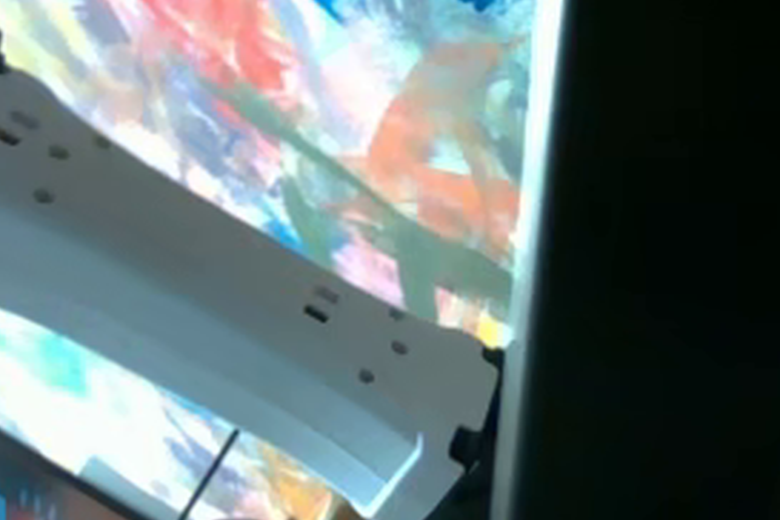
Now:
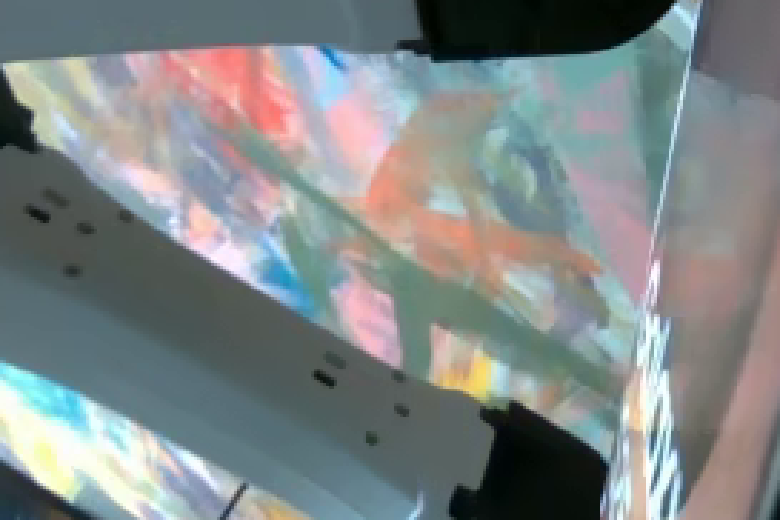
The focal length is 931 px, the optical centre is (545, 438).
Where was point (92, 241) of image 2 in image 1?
[65, 166]
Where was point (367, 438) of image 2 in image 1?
[361, 376]
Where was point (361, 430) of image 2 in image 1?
[355, 367]
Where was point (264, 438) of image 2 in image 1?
[249, 375]
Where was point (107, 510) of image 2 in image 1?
[111, 481]
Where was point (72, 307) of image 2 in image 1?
[43, 235]
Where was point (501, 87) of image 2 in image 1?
[504, 36]
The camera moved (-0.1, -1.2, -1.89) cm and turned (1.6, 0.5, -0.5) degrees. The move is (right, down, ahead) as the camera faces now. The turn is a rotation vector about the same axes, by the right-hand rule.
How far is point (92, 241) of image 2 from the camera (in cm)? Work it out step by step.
Match in image 1: (65, 166)
Lens distortion: small
With the camera's turn undone = (65, 166) rotated by (-1.6, -0.5, 0.5) degrees = (61, 189)
Shift in y = 189 − 241 = -52 px
Pixels from centre = 189 − 438 = -249 px
Depth = (focal length × move down − pixels from centre × move ahead) / shift = (931 × (-1.2) − (-249) × (-1.89)) / (-52) = (-1117.2 − 470.61) / (-52) = -1587.81 / (-52) = 30.5 cm
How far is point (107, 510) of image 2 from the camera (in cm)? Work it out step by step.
Match in image 1: (111, 481)
Lens distortion: small
With the camera's turn undone = (111, 481) rotated by (-1.6, -0.5, 0.5) degrees = (100, 503)
Shift in x = 100 − 107 = -7 px, too small to triangulate
Depth ≈ 178.3 cm
